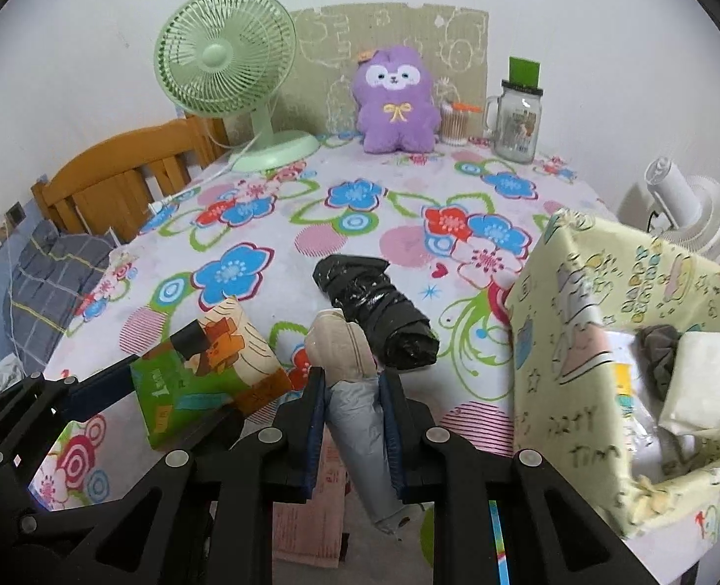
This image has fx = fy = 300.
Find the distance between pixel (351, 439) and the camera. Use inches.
Somewhere near 3.9 inches.
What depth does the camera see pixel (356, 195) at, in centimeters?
Pixel (356, 195) sits about 36.0 centimeters away.
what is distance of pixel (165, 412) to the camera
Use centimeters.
Pixel (165, 412) sits about 10.3 centimeters away.
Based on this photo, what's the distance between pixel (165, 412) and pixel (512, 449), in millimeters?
About 182 millimeters apart.
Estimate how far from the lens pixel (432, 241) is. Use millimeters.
The camera is 287 millimeters from pixel (432, 241).
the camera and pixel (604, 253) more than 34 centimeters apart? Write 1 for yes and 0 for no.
0
